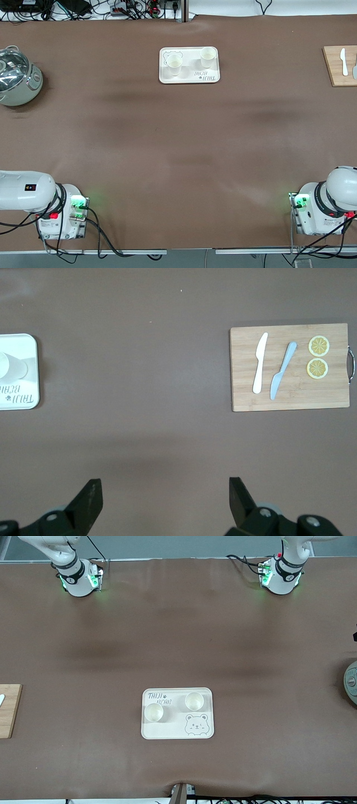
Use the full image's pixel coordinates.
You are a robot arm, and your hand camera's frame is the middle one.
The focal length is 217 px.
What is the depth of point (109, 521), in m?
0.64
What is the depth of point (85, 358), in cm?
63.2
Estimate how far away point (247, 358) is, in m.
0.61
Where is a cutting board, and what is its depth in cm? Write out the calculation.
Position in the image: (290, 368)
Endpoints: (289, 325), (292, 409)
Apparent size = sqrt((292 - 289)^2 + (409 - 325)^2) = 84 px
Real size: about 23.8 cm
Distance from the camera = focal length * real size / apparent size = 217 * 23.8 / 84 = 61.5 cm
